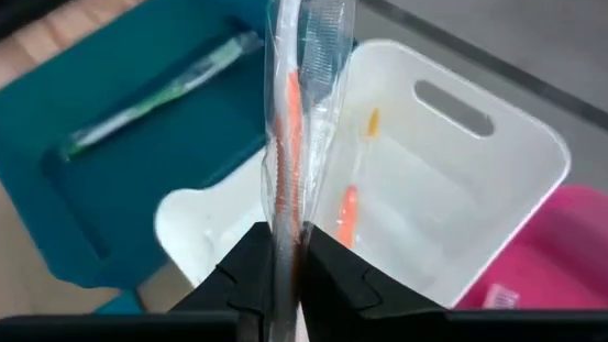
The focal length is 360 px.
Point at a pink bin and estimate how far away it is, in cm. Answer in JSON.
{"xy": [552, 265], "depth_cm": 23.4}
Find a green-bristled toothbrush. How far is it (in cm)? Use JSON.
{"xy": [244, 43], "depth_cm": 34.9}
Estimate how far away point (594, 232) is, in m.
0.206
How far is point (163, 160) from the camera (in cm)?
31.2
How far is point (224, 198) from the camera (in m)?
0.242
